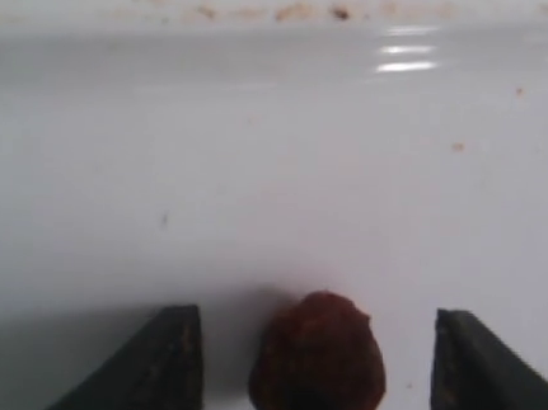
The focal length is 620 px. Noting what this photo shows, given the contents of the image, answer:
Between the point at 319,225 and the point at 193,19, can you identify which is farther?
the point at 319,225

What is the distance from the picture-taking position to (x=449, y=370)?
0.347 feet

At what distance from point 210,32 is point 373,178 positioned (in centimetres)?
4.4

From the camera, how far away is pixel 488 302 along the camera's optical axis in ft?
0.468

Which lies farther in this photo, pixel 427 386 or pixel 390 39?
pixel 427 386

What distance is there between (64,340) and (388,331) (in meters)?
0.067

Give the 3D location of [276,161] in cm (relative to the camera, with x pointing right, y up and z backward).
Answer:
(0.0, 0.8, -11.9)

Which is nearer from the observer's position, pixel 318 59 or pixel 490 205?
pixel 318 59

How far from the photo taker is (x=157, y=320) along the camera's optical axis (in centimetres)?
11.0

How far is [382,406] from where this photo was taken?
14.5 centimetres

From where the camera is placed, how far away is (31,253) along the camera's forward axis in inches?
4.49

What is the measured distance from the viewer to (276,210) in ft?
0.401

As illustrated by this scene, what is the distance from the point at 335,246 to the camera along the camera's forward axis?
0.128 m

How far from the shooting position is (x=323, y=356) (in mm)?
113

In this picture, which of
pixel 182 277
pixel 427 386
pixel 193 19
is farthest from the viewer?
pixel 427 386

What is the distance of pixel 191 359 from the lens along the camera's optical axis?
110mm

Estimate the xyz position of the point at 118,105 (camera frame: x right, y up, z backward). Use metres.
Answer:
(-0.026, 0.017, -0.109)

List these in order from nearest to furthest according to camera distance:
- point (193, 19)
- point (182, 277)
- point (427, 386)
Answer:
point (193, 19) → point (182, 277) → point (427, 386)

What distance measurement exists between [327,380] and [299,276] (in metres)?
0.024

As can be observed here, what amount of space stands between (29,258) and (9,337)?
16 mm

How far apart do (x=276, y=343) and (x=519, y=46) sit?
0.075 metres

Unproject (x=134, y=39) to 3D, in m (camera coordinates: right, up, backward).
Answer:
(-0.022, 0.027, -0.102)
